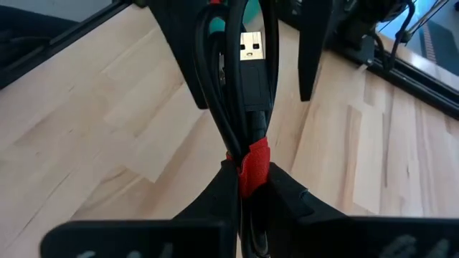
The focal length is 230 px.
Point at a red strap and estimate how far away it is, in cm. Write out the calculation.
Location: (255, 161)
Opposite edges: (249, 196), (257, 141)
Span in pixels = sqrt((257 - 249)**2 + (196 - 141)**2) = 56 px
Actual span ~ 2.1 cm
Depth = focal length * actual span / span in pixels = 230 * 2.1 / 56 = 8.6 cm
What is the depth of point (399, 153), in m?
0.383
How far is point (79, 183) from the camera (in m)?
0.228
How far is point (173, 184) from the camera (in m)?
0.254
